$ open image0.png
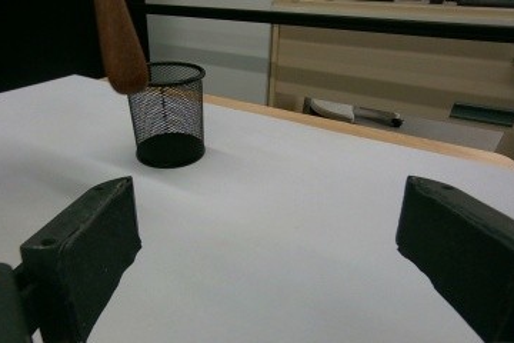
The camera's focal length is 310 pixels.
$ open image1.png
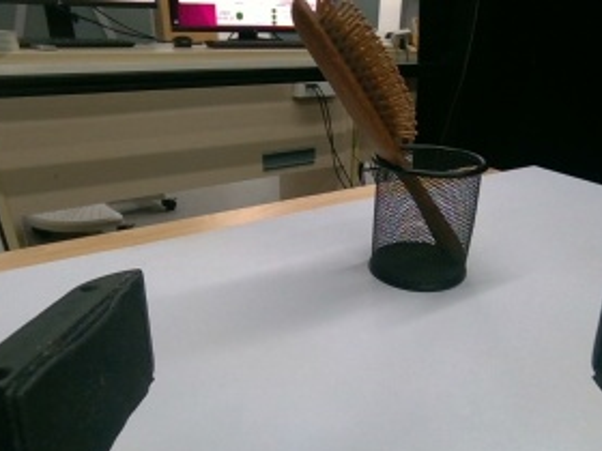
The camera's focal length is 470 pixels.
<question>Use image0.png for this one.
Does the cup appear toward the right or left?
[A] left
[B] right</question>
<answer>A</answer>
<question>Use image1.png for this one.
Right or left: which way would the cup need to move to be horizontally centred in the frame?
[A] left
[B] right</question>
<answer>A</answer>
